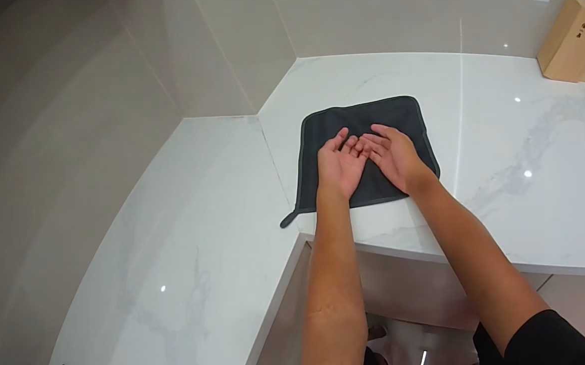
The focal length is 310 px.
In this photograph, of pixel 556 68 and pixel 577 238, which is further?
pixel 556 68

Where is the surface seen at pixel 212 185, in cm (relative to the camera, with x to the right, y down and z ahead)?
(-18.7, 0.8, 70.8)

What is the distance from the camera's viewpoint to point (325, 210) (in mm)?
489

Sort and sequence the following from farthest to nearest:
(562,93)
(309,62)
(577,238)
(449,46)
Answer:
(309,62), (449,46), (562,93), (577,238)

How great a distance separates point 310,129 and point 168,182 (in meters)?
0.399

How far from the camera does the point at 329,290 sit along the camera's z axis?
1.156 ft

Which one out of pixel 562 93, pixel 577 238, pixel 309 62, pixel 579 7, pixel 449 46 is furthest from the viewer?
pixel 309 62

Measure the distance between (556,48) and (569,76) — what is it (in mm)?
88

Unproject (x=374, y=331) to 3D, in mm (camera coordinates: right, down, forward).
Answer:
(291, 563, 1032)

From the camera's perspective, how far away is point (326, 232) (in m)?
0.446

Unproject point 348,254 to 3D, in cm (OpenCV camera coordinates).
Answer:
(7.5, 10.0, 41.4)

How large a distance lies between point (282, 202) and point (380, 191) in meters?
0.191

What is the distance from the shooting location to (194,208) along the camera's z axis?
685 mm

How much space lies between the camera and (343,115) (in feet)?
2.263

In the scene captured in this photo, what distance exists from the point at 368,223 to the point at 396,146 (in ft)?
0.460

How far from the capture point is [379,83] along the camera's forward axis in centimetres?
72.2

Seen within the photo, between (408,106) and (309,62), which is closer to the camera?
(408,106)

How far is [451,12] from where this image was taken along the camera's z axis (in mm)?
708

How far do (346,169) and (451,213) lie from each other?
22.2 cm

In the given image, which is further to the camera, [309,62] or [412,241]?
[309,62]

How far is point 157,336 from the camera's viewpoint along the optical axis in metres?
0.507

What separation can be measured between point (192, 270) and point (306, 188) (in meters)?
0.286

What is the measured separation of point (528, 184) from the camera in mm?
418
